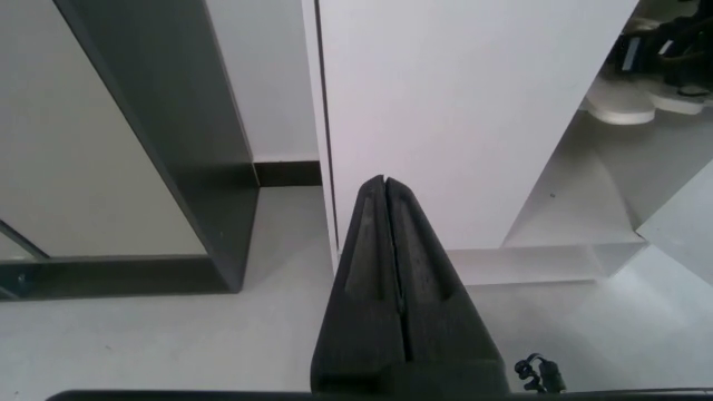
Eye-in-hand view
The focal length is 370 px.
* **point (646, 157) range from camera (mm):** 515
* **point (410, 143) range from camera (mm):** 379
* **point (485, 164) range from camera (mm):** 403
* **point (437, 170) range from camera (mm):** 411
